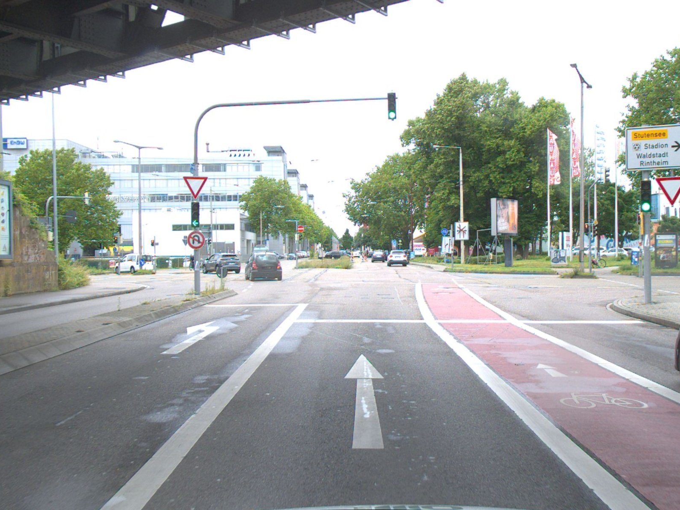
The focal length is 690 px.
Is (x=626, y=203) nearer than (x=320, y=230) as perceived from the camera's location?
No

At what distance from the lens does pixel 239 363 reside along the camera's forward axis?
998cm

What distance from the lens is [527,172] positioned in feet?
254

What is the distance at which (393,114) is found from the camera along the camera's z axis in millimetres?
22100

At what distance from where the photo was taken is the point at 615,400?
24.0 ft

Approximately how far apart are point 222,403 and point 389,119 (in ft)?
52.8

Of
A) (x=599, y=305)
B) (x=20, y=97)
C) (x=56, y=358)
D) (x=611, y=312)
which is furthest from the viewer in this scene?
(x=599, y=305)

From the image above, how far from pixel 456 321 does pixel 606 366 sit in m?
6.07

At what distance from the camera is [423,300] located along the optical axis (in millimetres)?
22248

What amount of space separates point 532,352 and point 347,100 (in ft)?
45.0

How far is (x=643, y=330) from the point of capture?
1364cm

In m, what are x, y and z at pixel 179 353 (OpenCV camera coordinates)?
(-2.51, 1.48, 10.93)

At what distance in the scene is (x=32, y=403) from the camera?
7.55 meters

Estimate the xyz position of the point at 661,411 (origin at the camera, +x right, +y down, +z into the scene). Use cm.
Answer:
(324, 150, 678)

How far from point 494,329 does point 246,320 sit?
5.69m

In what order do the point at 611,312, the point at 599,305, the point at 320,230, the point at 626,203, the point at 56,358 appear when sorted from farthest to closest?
1. the point at 626,203
2. the point at 320,230
3. the point at 599,305
4. the point at 611,312
5. the point at 56,358

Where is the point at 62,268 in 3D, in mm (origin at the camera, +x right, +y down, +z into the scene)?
(-12422, 586, 31360)

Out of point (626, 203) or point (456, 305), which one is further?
point (626, 203)

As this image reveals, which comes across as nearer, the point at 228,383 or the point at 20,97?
the point at 228,383

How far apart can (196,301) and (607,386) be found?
46.3 feet

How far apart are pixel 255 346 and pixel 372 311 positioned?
6.77m

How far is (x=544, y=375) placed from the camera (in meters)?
8.79

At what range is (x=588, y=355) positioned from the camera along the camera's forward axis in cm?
1039
